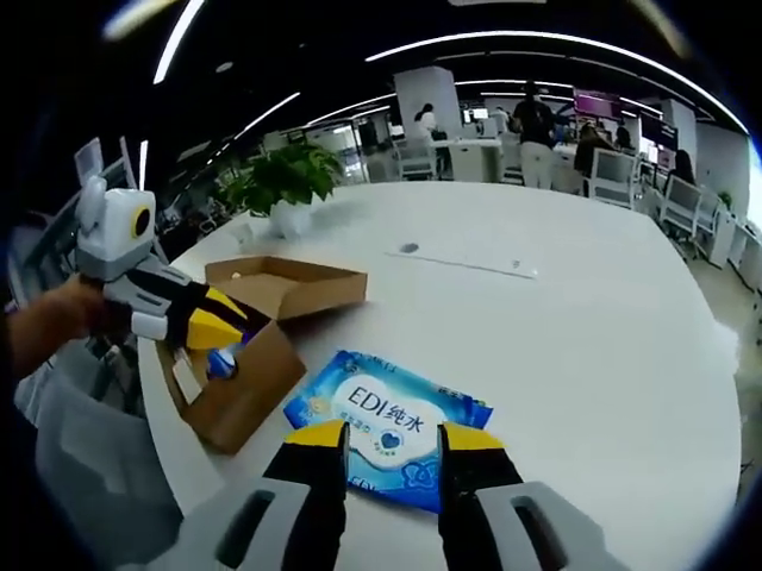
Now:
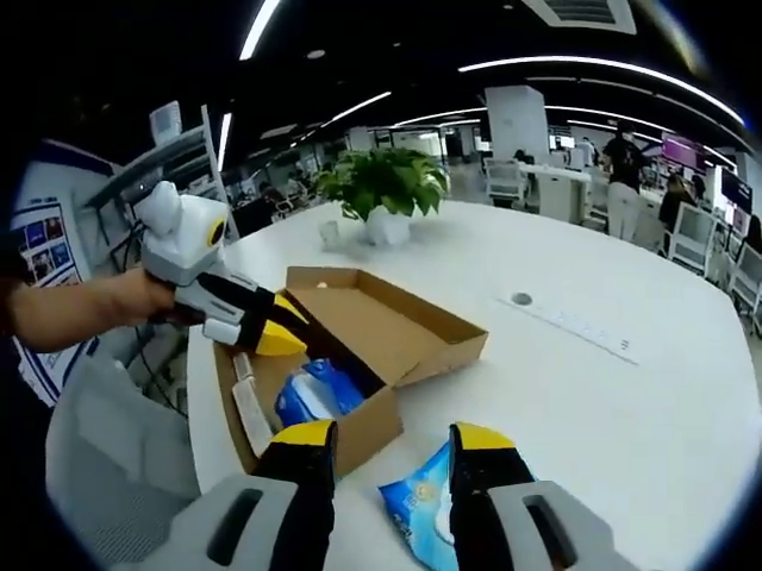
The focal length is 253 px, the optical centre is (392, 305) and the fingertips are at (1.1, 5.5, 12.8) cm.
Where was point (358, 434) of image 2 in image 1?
[258, 368]
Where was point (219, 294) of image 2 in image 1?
[147, 287]
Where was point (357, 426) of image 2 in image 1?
[253, 361]
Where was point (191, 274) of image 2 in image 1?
[117, 268]
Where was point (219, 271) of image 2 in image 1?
[150, 268]
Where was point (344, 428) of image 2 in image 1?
[244, 360]
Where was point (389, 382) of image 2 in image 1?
[273, 318]
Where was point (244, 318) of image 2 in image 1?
[170, 308]
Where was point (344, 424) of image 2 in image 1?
[240, 359]
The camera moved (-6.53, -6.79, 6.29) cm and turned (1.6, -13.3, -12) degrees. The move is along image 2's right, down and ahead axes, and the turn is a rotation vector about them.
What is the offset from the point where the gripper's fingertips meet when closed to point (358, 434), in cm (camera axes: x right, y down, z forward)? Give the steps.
Match in image 1: (258, 368)
Lens distortion: too large to triangulate
Estimated depth: about 20.5 cm
Right of the camera: about -3.0 cm
Down from the camera: about 11.6 cm
Offset = (right, down, depth) - fingertips = (-3.0, 11.6, 20.5) - (1.1, 5.5, 12.8) = (-4.1, 6.1, 7.7) cm
Between the fingers? no
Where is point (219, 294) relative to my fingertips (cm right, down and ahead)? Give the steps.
Match in image 1: (147, 287)
Lens distortion: too large to triangulate
Estimated depth: about 20.3 cm
Right of the camera: about -16.7 cm
Down from the camera: about -1.1 cm
Offset = (right, down, depth) - fingertips = (-16.7, -1.1, 20.3) - (1.1, 5.5, 12.8) = (-17.8, -6.6, 7.5) cm
Between the fingers? no
